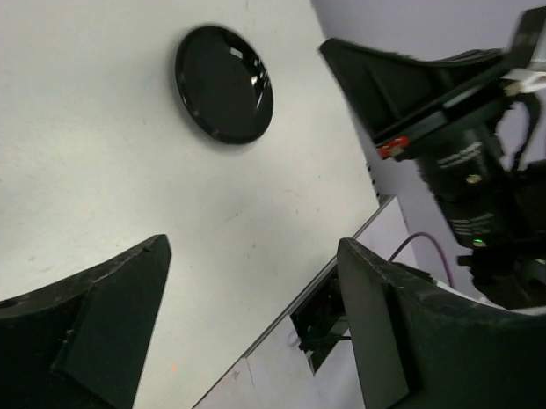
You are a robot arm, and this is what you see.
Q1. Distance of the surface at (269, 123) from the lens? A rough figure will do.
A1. 50 cm, roughly.

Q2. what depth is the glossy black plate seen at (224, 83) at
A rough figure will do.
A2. The glossy black plate seen at (224, 83) sits about 43 cm away.

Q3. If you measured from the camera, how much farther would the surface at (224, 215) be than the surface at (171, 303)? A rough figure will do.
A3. Approximately 6 cm.

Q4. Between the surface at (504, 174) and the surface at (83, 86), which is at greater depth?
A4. I'd go with the surface at (83, 86).

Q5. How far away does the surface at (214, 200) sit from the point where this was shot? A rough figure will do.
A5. I'd say 42 cm.

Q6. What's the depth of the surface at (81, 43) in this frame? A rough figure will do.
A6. About 32 cm.

